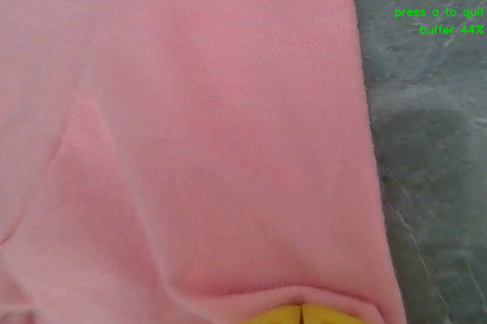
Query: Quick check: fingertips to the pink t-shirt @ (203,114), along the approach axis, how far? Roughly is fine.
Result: 30 mm
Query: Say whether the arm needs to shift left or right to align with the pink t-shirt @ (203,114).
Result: left
